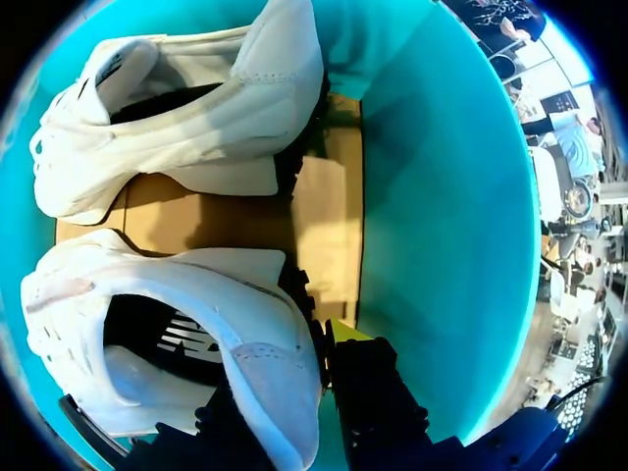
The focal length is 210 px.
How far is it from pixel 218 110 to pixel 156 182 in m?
0.119

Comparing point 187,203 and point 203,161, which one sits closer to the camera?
point 203,161

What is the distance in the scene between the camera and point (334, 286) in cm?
16.2

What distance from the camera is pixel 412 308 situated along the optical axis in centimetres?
10.1

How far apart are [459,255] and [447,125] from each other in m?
0.063

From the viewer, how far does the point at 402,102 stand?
10.6 centimetres

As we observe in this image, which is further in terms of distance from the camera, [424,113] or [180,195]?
[180,195]

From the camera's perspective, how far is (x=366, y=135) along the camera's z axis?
16.3cm

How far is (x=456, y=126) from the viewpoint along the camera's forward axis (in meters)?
0.068

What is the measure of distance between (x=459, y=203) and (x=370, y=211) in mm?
87

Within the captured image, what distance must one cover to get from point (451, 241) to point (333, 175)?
0.363 feet

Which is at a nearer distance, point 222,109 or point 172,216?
point 222,109

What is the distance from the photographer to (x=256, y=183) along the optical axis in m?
0.132

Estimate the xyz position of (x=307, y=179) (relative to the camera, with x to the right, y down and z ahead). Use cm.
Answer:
(-0.4, -4.8, 15.9)

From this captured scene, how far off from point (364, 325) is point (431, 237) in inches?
3.75

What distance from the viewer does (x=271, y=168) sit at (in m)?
0.121

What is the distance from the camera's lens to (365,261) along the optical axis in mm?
162

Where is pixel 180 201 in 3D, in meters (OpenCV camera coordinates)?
(-0.104, -0.030, 0.137)

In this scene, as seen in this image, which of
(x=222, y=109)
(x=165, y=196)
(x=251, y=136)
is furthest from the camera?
(x=165, y=196)

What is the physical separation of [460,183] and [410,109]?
63 millimetres

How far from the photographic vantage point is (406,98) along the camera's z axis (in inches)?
3.99

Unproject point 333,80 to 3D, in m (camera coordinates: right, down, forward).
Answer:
(0.018, -0.142, 0.145)

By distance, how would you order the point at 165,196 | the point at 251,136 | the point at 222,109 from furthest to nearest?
the point at 165,196 > the point at 251,136 > the point at 222,109
